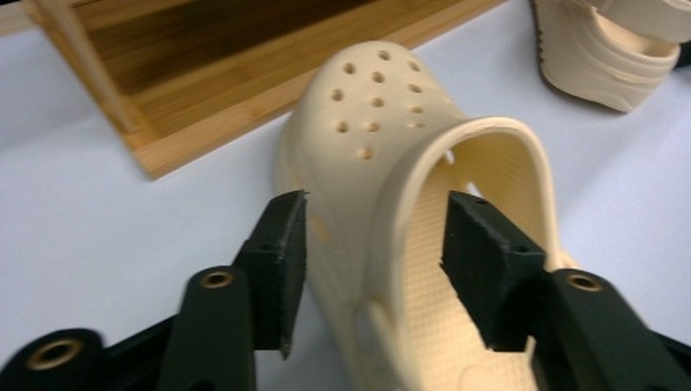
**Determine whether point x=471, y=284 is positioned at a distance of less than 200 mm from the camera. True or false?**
true

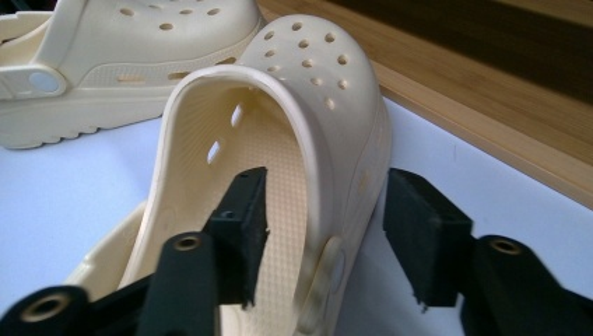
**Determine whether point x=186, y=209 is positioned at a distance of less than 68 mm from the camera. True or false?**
false

